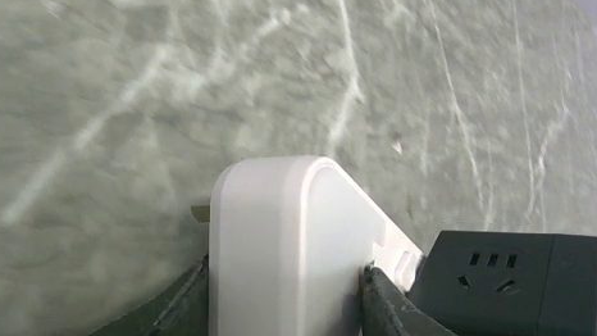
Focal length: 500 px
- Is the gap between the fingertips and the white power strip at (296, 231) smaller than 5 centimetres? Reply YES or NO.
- YES
